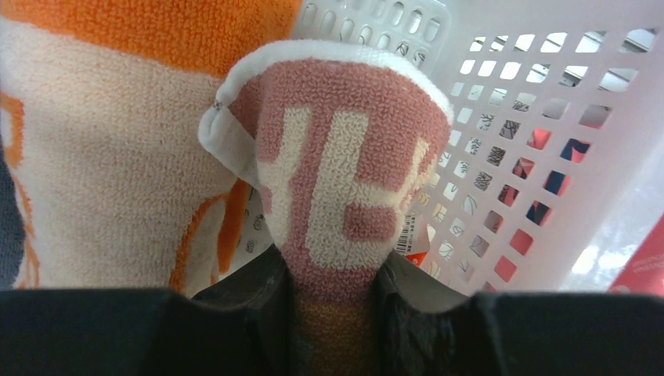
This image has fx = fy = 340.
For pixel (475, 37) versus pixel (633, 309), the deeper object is pixel (475, 37).
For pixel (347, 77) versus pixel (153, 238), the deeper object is pixel (153, 238).
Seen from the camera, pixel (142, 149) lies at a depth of 9.6 centimeters.
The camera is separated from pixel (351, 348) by 9.6 centimeters.
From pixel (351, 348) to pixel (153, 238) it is 7.0 centimeters.
